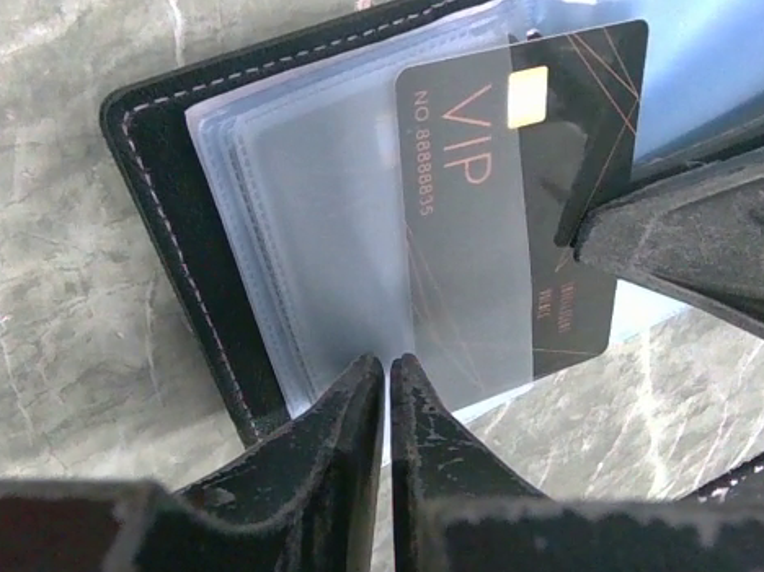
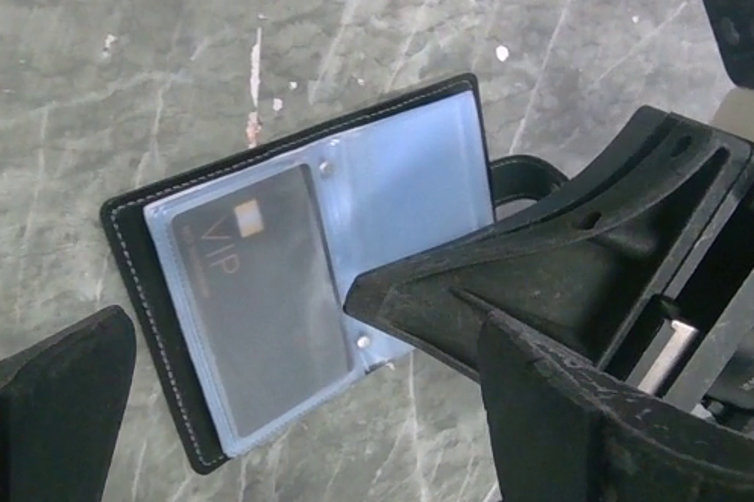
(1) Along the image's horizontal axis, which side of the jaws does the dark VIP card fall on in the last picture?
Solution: left
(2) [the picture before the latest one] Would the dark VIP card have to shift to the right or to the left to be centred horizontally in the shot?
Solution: left
